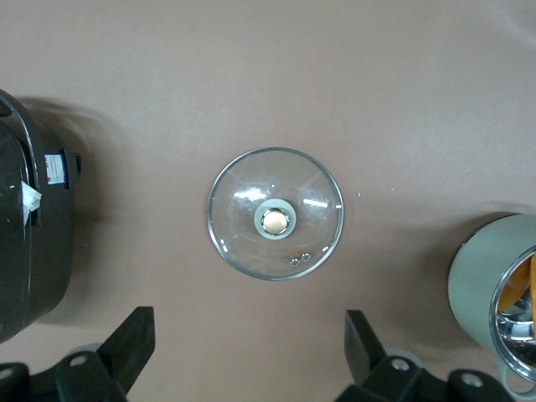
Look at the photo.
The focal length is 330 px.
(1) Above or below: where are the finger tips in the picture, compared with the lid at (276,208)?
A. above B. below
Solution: B. below
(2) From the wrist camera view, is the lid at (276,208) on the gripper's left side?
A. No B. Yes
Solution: A. No
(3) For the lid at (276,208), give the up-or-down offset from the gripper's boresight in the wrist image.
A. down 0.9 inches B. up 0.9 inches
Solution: B. up 0.9 inches
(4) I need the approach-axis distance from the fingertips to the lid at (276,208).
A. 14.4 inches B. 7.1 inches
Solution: A. 14.4 inches
